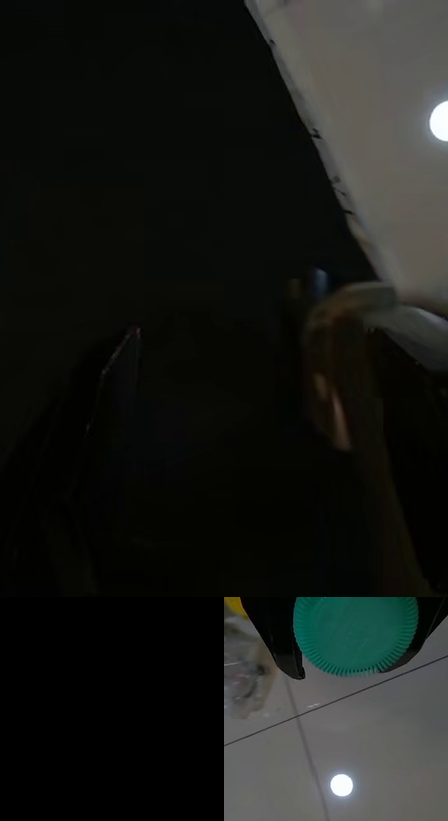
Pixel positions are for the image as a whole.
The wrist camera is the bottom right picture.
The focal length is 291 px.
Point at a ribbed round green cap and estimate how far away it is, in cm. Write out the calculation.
Location: (356, 612)
Edge pixels: (294, 609), (418, 609)
Apparent size = 418 - 294 = 124 px
Real size ≈ 2.9 cm
Distance = focal length × real size / apparent size = 291 × 2.9 / 124 = 6.8 cm
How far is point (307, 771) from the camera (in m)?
0.655
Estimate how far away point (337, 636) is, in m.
0.070
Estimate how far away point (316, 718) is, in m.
0.655
